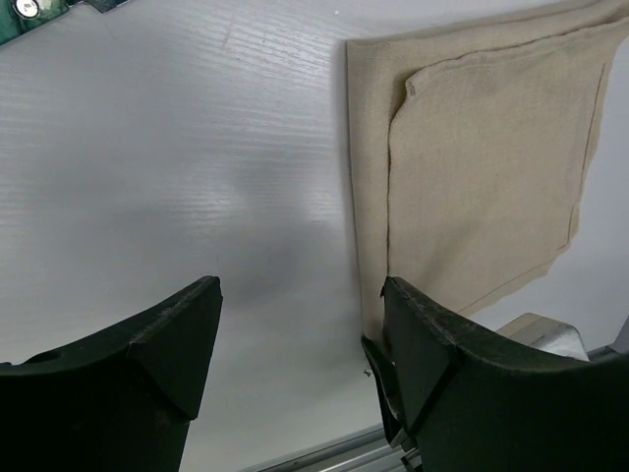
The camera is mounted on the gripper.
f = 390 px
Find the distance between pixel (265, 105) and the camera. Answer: Roughly 7.8 inches
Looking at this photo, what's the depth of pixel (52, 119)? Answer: Roughly 6.2 inches
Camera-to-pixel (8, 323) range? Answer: Roughly 7.2 inches
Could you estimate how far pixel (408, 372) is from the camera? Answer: Roughly 4.4 inches
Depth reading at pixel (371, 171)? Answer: Roughly 9.6 inches
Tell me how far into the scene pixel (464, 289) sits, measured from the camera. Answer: Roughly 13.6 inches
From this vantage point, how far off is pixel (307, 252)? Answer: Roughly 9.8 inches
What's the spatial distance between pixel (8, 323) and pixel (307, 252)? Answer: Roughly 6.3 inches
